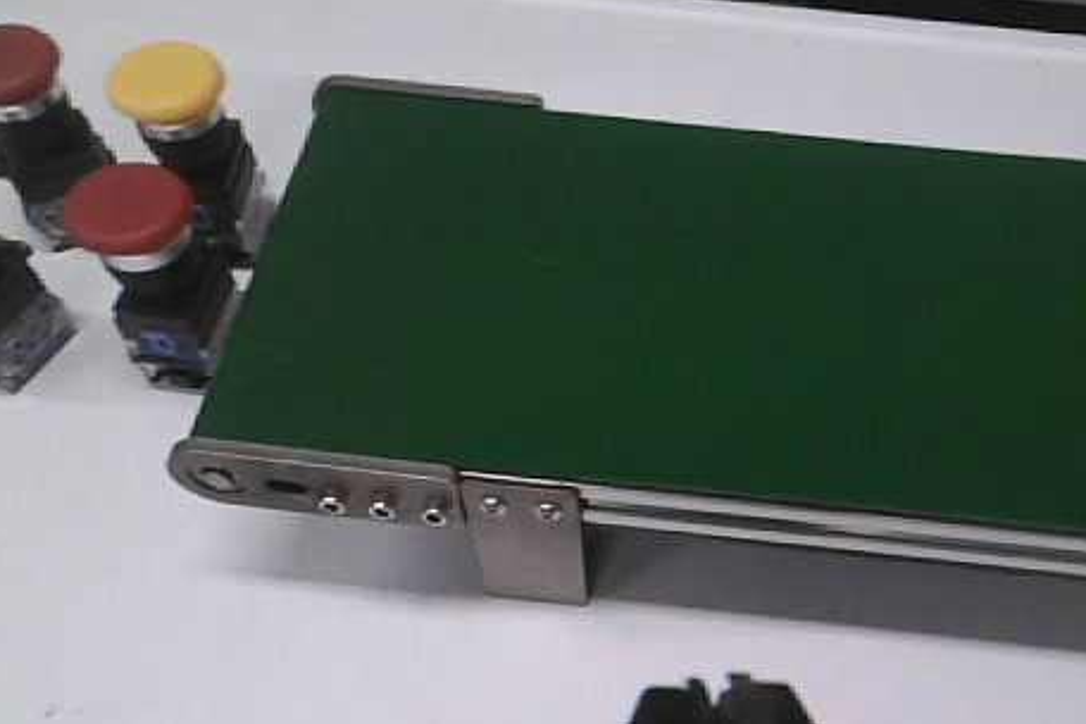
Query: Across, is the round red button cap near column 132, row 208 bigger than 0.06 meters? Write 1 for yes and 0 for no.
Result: 0
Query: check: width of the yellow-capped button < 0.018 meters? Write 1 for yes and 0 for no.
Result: 0
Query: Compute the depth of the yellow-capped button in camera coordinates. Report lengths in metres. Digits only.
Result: 0.391
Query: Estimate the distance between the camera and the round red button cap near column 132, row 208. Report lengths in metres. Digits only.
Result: 0.362
